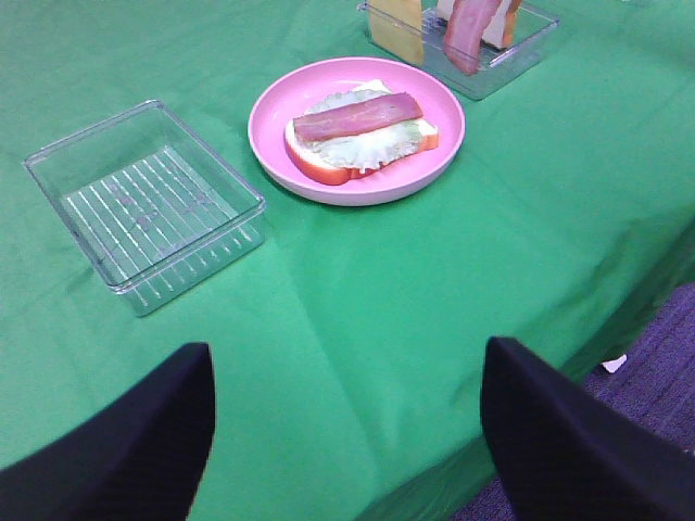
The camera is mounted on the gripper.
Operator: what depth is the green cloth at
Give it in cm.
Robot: About 46.0 centimeters.
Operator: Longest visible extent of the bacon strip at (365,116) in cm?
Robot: About 12.8 centimeters.
